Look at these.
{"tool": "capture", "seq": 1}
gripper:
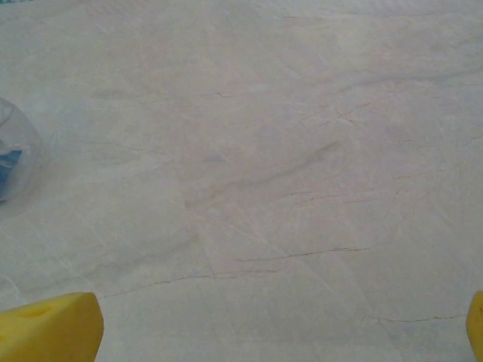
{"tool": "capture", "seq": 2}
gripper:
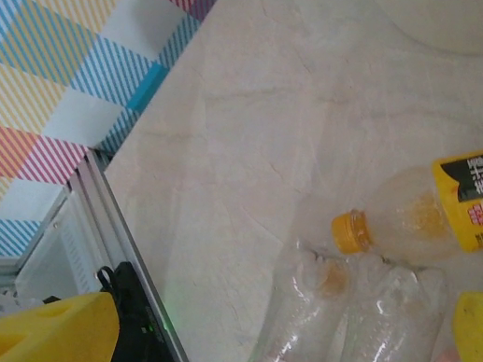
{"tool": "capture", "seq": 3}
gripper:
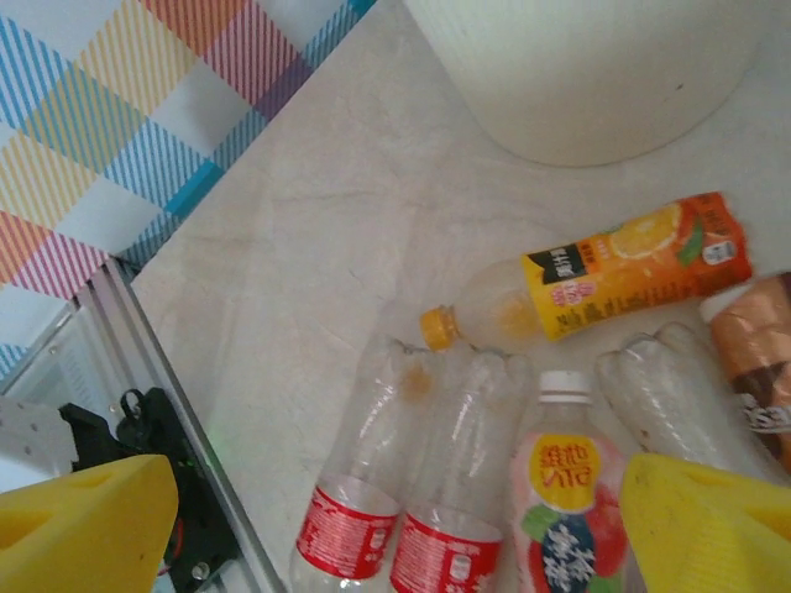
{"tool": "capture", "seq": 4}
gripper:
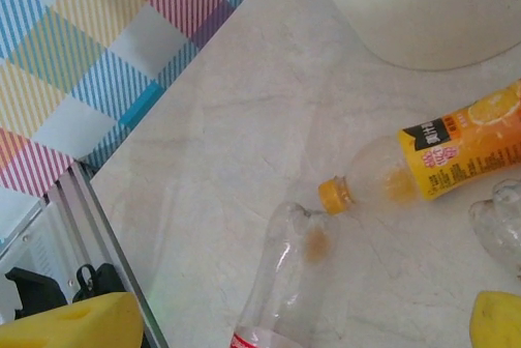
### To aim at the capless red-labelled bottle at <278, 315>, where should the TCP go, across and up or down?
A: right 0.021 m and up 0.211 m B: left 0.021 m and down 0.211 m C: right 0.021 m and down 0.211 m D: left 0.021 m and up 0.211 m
B

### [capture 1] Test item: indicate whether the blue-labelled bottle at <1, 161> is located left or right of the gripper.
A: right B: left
B

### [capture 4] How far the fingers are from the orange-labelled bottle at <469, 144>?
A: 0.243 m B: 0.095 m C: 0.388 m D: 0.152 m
A

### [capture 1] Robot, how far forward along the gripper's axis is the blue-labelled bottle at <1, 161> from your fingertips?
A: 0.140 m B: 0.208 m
A

